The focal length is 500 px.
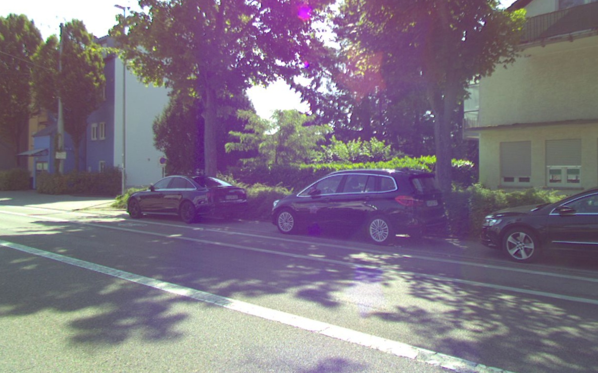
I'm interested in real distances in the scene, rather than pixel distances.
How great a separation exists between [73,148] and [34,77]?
20.3ft

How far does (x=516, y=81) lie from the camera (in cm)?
1927

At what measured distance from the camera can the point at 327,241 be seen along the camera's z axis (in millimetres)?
11734

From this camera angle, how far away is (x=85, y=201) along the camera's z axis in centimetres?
2791

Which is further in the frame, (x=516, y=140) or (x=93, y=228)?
(x=516, y=140)

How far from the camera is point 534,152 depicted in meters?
18.8

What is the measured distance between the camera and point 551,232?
27.8 feet

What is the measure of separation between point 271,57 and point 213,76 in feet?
8.32

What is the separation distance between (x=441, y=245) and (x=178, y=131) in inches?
688

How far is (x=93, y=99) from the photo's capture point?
31.9 m

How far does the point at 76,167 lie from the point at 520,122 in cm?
2755

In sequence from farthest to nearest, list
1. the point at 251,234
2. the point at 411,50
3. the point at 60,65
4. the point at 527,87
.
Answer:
1. the point at 60,65
2. the point at 527,87
3. the point at 251,234
4. the point at 411,50

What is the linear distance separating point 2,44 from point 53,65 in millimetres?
8344

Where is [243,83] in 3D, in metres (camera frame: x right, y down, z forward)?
(-2.08, -3.80, 18.88)

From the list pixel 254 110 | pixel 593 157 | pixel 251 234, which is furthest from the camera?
pixel 254 110

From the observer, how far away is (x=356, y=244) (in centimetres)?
1120

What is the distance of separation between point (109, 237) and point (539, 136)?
15359mm

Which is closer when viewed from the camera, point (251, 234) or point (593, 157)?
point (251, 234)

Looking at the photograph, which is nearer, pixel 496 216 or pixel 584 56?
pixel 496 216

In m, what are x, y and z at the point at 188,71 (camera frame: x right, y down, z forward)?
(-4.57, -4.64, 20.72)

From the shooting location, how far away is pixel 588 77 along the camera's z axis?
56.7 ft

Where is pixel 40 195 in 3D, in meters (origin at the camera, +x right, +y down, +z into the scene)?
(-16.97, 0.56, 33.52)

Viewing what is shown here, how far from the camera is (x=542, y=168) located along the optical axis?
18.6m
